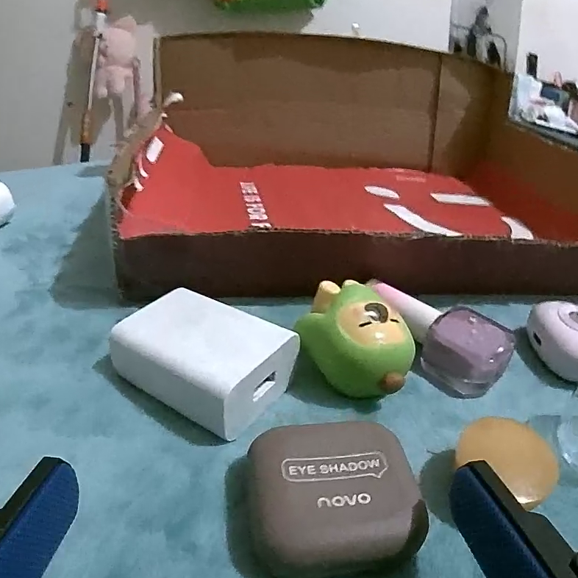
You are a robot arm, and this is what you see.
Imagine someone sliding the brown eye-shadow case at (329,509) over to the white charger at (204,362). Right or left, in the image? -> left
Pick the white charger at (204,362) as your reference: is the green toy at (358,343) to the left or to the right in the frame? -> right
Is the white charger at (204,362) too wide for the robot's fingers, which open to 95 millimeters? -> no
In this photo, which way must the brown eye-shadow case at (329,509) travel vertically to reach the white charger at (204,362): up or down? -> up
If the robot picked up the green toy at (358,343) and carried it over to the brown eye-shadow case at (329,509), would it move up or down in the image? -> down
